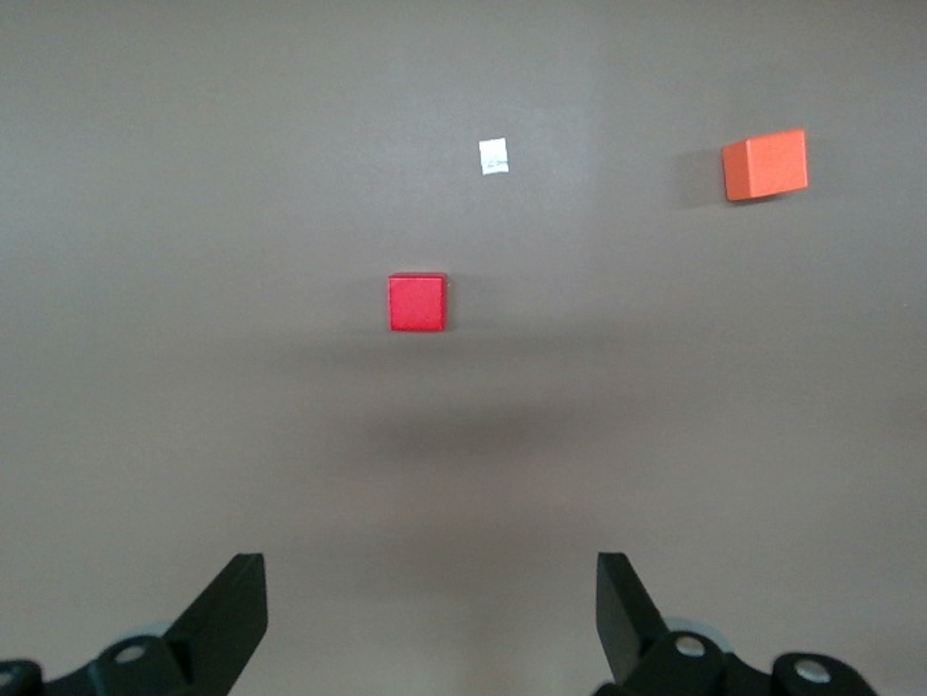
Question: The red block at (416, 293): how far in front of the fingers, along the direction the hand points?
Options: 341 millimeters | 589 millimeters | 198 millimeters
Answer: 341 millimeters

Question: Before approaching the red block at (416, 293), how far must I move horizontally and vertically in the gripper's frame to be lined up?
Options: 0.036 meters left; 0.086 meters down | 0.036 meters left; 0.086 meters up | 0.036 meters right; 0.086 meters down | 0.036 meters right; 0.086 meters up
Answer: 0.036 meters left; 0.086 meters up

